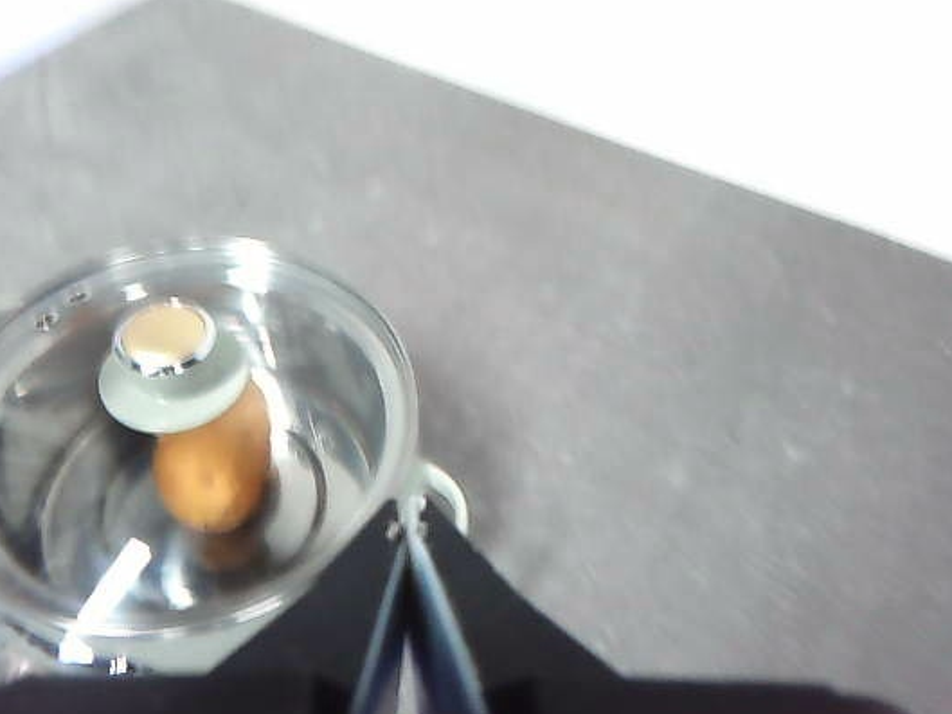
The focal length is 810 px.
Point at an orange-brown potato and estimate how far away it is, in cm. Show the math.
Location: (211, 468)
Edges: (163, 503), (269, 439)
Size in pixels = √((269 - 163)² + (503 - 439)²) = 124 px
True size ≈ 6.6 cm
Depth = focal length × true size / size in pixels = 810 × 6.6 / 124 = 43.1 cm
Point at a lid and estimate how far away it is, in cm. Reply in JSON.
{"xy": [67, 531], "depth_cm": 47.1}
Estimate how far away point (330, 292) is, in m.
0.478
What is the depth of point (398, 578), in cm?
10.6
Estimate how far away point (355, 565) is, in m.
0.103
